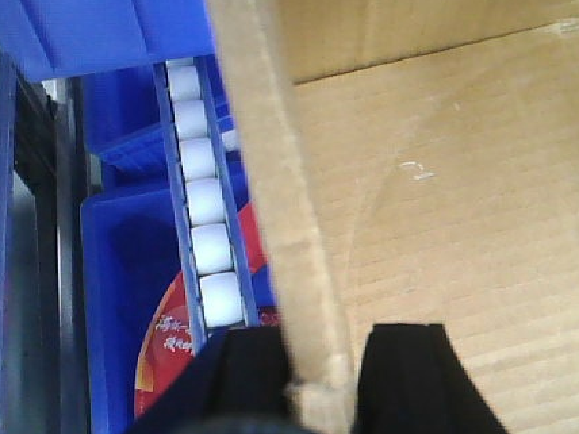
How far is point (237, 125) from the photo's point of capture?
0.338ft

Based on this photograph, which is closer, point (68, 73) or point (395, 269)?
point (395, 269)

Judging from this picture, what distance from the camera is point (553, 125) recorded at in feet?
1.010

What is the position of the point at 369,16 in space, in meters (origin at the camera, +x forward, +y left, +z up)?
(0.278, -0.034, 0.085)

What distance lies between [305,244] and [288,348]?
1.5cm

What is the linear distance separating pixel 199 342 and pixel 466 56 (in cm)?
26.4

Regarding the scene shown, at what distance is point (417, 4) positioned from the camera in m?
0.275

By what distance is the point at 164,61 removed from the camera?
1.768 ft

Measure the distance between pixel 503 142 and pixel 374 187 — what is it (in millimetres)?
65

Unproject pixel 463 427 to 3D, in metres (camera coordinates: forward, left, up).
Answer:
(0.083, -0.021, -0.026)

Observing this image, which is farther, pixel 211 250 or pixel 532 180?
pixel 211 250

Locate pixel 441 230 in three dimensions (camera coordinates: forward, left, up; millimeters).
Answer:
(295, -67, -6)

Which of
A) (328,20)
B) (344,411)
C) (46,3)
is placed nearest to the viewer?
(344,411)

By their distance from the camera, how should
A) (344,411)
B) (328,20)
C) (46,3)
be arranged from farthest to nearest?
(46,3)
(328,20)
(344,411)

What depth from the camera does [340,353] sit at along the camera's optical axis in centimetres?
9.6

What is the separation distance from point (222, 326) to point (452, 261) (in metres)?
0.216

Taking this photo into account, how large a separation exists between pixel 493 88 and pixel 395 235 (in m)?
0.087

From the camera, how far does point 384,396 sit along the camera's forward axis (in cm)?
9.1

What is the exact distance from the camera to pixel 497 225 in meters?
0.295

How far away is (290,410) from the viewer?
0.301 ft

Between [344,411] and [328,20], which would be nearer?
[344,411]

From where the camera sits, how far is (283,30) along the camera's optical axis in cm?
27.5

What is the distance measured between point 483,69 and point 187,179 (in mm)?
269
